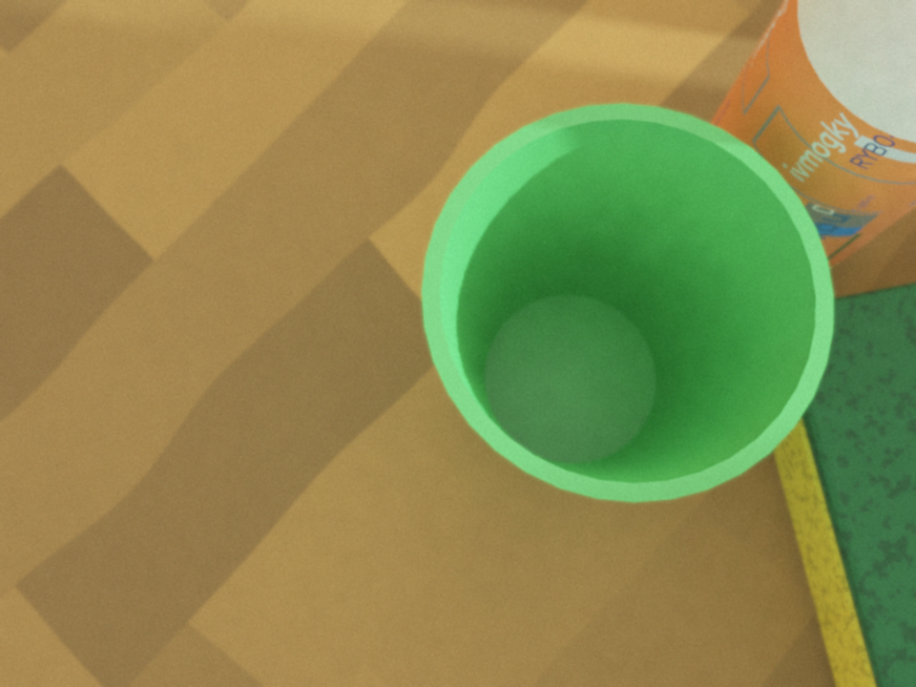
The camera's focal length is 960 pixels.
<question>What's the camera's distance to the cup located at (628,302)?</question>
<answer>23.4 centimeters</answer>
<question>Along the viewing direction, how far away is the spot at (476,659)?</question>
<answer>22.6 centimeters</answer>
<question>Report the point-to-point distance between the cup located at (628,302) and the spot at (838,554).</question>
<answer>7.4 centimeters</answer>
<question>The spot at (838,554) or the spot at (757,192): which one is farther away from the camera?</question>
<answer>the spot at (838,554)</answer>
